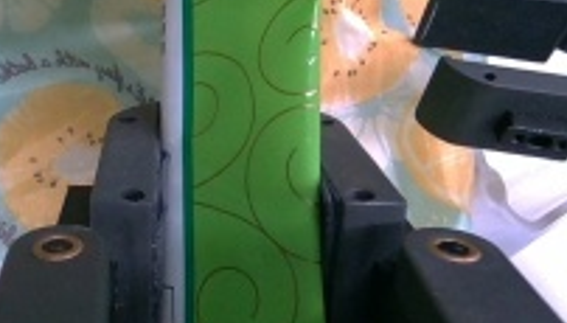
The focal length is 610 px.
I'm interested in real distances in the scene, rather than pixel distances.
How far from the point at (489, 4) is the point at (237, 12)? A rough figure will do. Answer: I'd say 5 inches.
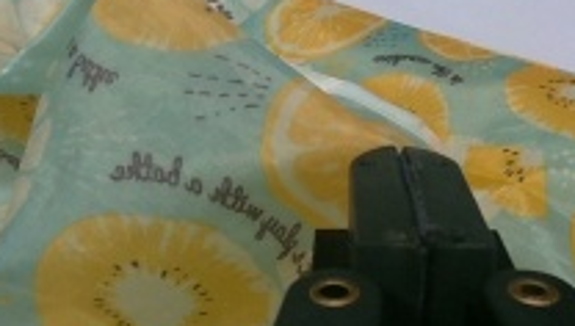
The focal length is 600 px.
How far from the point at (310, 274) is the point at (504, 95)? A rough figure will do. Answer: I'd say 4 inches.
